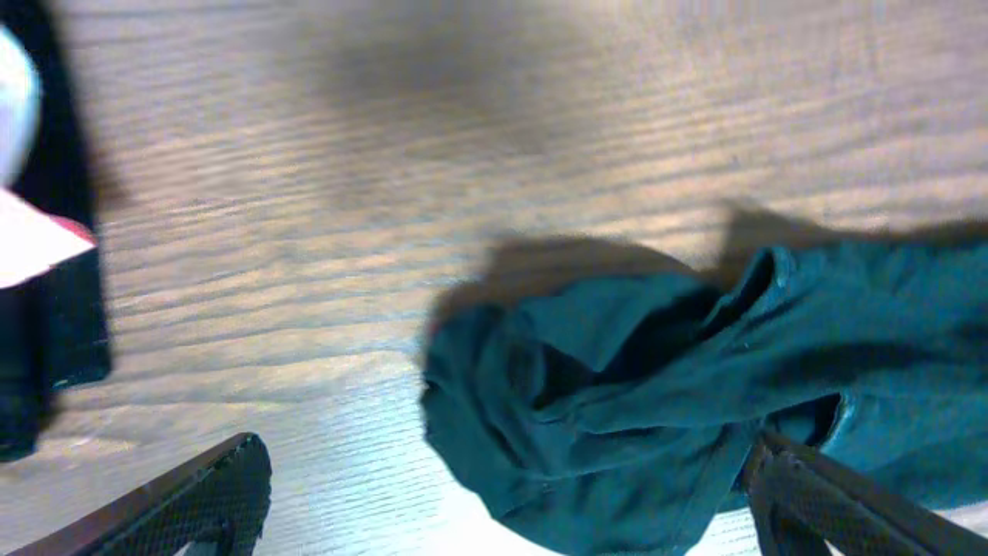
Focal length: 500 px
Ignoring sideways offset, the dark fabric at pixel (609, 386) is ahead of the fingertips along the gripper's axis by 0.13 m.
To line the gripper up with the dark fabric at pixel (609, 386), it needs to move 0.05 m right.
